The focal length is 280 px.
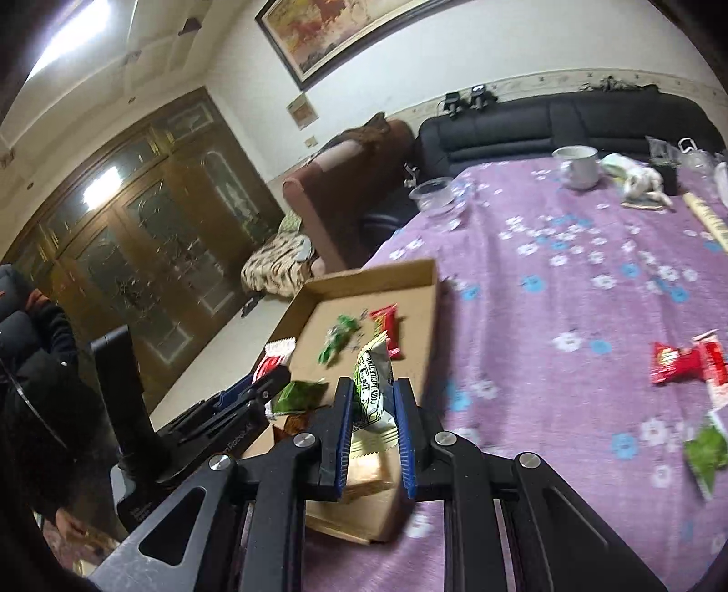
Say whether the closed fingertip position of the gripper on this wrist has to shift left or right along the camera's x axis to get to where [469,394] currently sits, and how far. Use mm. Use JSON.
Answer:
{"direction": "right", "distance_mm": 77}

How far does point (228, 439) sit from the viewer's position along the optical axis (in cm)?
13.0

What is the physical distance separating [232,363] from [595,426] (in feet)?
7.75

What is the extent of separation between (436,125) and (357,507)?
5.682 feet

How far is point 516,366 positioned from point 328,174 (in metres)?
1.30

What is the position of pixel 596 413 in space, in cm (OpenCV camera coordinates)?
(16.7, 7.5, 14.8)

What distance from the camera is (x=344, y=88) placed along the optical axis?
1608mm

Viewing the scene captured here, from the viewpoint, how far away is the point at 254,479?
6.2 cm

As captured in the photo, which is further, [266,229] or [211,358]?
[266,229]

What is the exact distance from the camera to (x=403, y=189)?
4.805 feet

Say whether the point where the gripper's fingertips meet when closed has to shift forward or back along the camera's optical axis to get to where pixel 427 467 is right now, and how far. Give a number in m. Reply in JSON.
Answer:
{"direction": "back", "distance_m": 0.060}

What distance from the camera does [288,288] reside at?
2.03 meters

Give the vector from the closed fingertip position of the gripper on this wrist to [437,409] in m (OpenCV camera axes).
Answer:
(0.054, 0.044, 0.092)

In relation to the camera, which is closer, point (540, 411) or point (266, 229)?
point (540, 411)

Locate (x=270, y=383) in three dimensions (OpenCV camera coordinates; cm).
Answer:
(-7.8, 5.4, 20.2)

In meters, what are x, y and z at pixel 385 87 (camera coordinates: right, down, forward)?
(0.097, -1.544, 1.454)

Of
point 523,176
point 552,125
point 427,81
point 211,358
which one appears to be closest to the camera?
point 523,176

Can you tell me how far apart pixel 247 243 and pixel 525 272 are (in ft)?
10.59

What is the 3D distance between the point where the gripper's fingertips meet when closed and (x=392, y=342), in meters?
0.16

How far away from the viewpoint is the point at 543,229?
0.33 m

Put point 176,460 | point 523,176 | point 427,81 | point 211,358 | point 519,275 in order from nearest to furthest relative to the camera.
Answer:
point 176,460 < point 519,275 < point 523,176 < point 427,81 < point 211,358

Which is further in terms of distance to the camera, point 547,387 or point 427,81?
point 427,81

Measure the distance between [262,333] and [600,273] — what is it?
2287 millimetres

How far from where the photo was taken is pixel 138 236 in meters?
2.01

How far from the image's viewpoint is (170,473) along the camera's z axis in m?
0.10

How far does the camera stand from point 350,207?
1.38m

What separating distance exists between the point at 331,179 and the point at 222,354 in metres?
1.87
